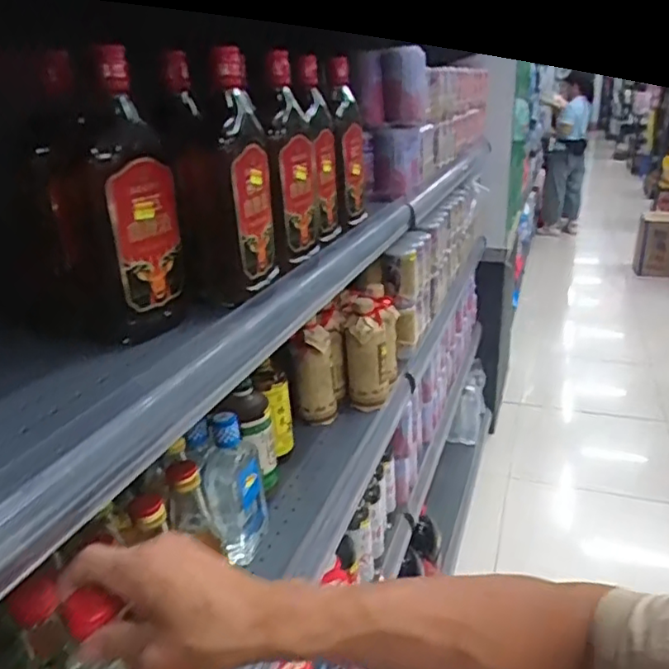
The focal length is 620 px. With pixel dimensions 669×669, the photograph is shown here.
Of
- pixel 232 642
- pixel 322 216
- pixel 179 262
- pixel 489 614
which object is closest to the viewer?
pixel 232 642

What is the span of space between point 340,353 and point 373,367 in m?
0.069

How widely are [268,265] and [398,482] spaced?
2.782 ft

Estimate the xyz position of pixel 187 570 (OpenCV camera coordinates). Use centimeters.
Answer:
(-8.3, 13.4, 35.0)

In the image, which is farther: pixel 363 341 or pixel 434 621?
pixel 363 341

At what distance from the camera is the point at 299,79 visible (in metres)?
0.731

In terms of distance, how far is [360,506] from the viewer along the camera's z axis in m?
1.055

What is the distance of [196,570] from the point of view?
13.91 inches

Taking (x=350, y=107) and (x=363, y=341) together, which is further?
(x=363, y=341)

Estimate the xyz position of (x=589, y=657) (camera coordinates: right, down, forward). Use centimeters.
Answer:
(14.2, 18.1, 34.5)

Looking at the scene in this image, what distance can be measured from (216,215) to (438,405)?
1186 millimetres

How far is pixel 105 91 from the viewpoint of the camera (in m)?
0.469

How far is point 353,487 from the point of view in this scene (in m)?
1.026

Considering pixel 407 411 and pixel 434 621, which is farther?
pixel 407 411

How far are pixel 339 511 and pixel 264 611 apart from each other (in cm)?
64.6

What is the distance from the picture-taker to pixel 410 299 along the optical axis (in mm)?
1228

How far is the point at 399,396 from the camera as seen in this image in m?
1.168

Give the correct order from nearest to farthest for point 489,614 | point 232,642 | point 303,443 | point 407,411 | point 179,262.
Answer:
point 232,642 < point 489,614 < point 179,262 < point 303,443 < point 407,411

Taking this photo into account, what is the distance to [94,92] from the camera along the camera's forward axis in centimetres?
46.5

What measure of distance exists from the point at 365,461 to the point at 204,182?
0.627 metres

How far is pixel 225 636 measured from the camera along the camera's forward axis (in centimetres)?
33.4

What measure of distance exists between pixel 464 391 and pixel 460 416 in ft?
0.333

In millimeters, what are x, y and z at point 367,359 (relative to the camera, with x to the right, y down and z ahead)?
(57, 43, 1051)
